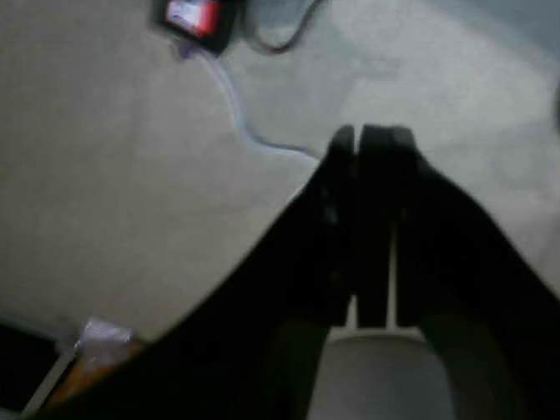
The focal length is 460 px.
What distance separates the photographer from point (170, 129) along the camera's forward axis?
38.3cm

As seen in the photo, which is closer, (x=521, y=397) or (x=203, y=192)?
(x=521, y=397)

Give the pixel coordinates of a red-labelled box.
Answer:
(193, 5)

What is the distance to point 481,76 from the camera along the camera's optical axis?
280 mm

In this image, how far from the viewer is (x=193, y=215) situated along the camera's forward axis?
435 millimetres

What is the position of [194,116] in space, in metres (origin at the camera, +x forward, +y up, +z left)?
(0.368, 0.071, 0.062)

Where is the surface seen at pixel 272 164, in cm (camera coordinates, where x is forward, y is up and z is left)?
(37.5, 3.6, 0.4)

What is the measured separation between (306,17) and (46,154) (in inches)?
10.32

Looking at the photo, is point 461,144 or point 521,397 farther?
point 461,144

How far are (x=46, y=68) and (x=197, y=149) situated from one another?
0.119 m

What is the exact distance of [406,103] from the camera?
12.14 inches

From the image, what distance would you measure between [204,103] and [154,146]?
6.5cm

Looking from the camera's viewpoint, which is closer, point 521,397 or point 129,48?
point 521,397

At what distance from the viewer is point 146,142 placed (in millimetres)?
396

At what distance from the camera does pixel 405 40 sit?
283mm

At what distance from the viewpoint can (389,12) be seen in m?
0.276

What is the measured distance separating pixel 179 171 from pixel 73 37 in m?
0.119

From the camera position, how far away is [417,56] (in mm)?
286
